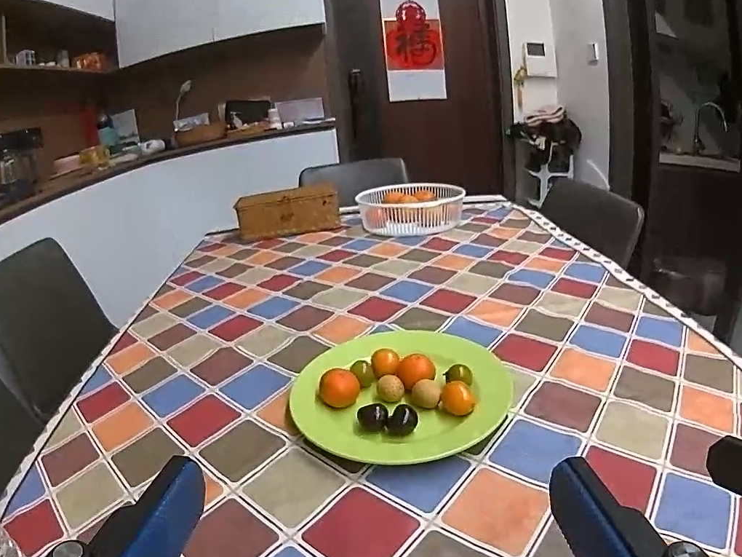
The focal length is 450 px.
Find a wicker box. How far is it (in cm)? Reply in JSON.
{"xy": [294, 210], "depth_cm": 104.6}
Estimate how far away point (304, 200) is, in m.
1.040
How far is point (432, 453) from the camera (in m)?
0.354
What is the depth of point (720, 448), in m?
0.122
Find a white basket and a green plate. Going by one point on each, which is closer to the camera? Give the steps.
White basket: at (383, 217), depth ~ 97.3 cm
Green plate: at (440, 434), depth ~ 38.9 cm
Compare the depths: 38.9 < 97.3
Closer: green plate
